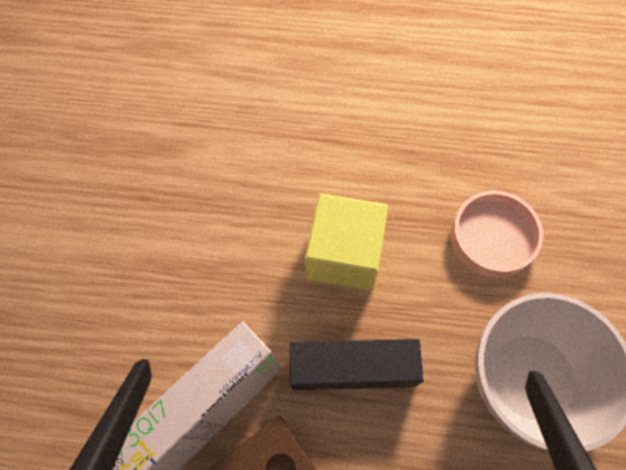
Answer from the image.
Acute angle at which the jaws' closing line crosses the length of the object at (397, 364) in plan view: 3 deg
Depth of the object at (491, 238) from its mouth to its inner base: 1 centimeter
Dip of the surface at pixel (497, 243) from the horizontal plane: 0 deg
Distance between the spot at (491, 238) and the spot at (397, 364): 12 centimeters
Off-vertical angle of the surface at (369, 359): 90 deg
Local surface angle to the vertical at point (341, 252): 90 deg
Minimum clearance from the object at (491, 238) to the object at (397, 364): 7 centimeters
